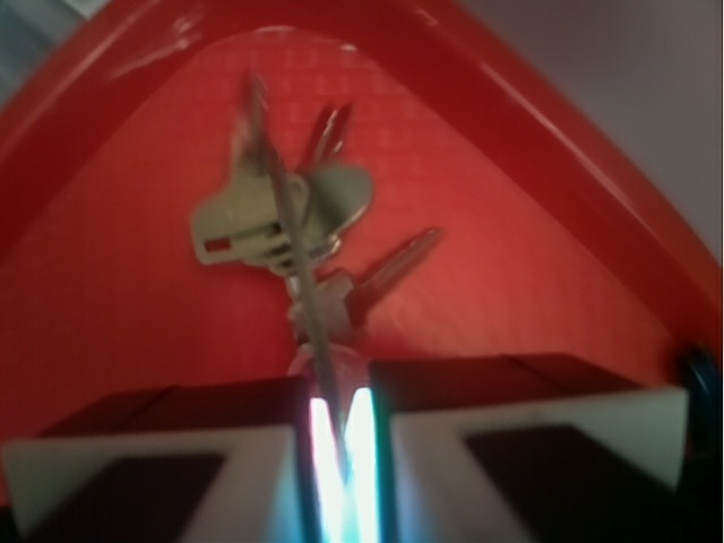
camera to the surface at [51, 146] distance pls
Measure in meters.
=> 0.088 meters.
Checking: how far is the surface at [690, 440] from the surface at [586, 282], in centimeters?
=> 5.9 centimeters.
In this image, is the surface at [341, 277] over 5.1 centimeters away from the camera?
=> Yes.
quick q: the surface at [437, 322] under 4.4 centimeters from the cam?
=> No.
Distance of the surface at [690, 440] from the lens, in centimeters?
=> 9.9 centimeters.
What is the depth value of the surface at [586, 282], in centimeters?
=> 10.4 centimeters.
